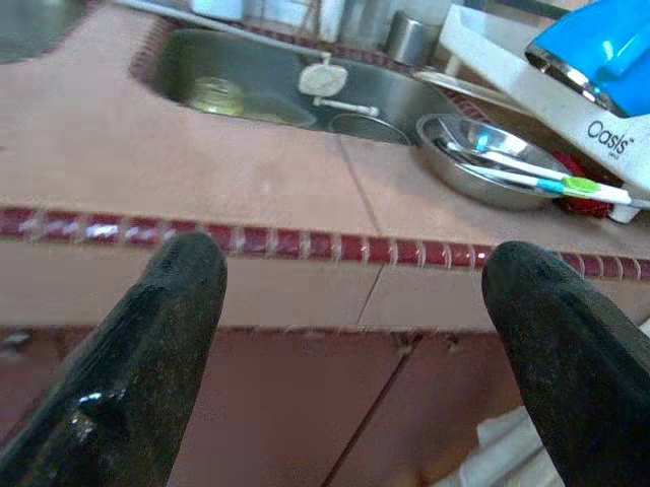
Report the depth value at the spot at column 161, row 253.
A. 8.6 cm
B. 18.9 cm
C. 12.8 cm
A. 8.6 cm
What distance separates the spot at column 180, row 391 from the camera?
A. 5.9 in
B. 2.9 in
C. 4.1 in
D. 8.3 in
B. 2.9 in
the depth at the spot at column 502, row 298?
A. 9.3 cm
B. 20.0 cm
A. 9.3 cm
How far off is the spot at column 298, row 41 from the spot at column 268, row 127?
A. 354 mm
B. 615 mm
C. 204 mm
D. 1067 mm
A. 354 mm
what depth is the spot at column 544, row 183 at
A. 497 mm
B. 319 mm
B. 319 mm
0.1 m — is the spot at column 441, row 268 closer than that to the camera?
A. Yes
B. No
B. No
